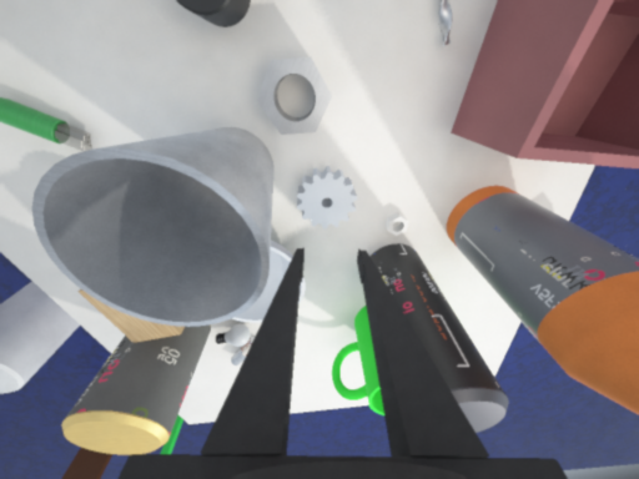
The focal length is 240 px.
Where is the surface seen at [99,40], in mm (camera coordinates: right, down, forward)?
(-128, -116, 142)

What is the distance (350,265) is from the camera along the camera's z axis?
24.2 centimetres

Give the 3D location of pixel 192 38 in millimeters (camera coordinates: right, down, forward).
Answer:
(-74, -118, 143)

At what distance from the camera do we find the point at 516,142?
0.398 feet

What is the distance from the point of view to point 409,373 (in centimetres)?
8.7

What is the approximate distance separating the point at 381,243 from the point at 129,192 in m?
0.19

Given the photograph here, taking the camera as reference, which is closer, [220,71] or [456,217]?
[220,71]

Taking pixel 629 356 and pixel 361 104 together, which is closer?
pixel 629 356

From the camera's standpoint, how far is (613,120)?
0.512 ft

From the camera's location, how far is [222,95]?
0.522ft

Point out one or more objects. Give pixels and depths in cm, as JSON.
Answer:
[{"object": "bottle", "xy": [558, 286], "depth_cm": 12.4}, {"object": "gear", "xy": [322, 190], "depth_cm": 18.0}, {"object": "bin", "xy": [538, 74], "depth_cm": 11.1}, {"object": "bulb", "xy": [234, 336], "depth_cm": 26.6}, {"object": "can", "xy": [442, 334], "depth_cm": 14.4}, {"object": "nut", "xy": [398, 227], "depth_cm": 21.6}]

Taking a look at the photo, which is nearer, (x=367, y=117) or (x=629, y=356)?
(x=629, y=356)

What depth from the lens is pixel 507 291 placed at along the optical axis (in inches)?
5.99

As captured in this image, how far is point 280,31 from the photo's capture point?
143 millimetres

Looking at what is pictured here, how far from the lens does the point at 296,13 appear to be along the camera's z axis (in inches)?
5.45

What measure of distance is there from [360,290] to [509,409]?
271.7 centimetres

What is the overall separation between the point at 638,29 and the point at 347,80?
174 mm

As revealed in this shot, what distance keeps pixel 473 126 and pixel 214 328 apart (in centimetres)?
31.4
